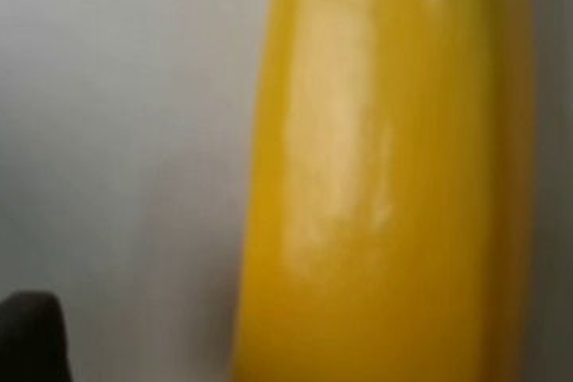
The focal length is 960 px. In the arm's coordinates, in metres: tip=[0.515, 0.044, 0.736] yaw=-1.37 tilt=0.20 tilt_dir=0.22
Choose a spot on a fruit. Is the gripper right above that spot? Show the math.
Fruit: pixel (381, 301)
Spot straight below the gripper: (435, 331)
Offset right in the picture ≈ -0.007 m
Offset up in the picture ≈ 0.007 m
Picture right, in the arm's axes = (cos(yaw), sin(yaw)) = (cos(-1.37), sin(-1.37)) = (0.199, -0.980)
Picture up, in the arm's axes = (-sin(yaw), cos(yaw)) = (0.980, 0.199)
Move = offset right × picture right + offset up × picture up = -0.007 × (0.199, -0.980) + 0.007 × (0.980, 0.199) = (0.005, 0.008) m
Target = tip + move = (0.515, 0.044) + (0.005, 0.008) = (0.520, 0.052) m
Length of the move = √(0.005² + 0.008²) = 0.009 m
Lined up (within 0.02 m)? 0.009 < 0.02, so yes
